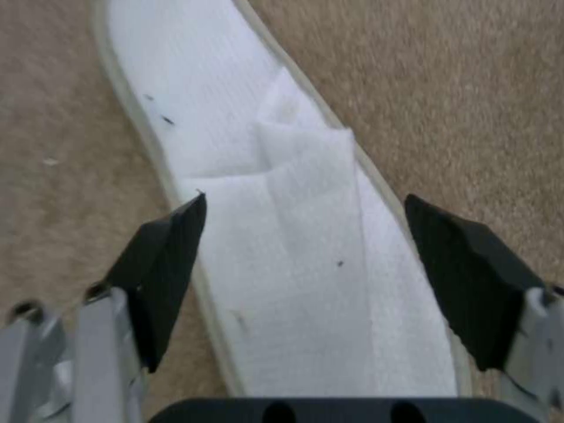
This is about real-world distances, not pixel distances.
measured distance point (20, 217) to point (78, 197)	30 mm.
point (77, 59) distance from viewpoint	158 mm.
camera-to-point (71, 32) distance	161 mm.
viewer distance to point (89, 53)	158 mm.
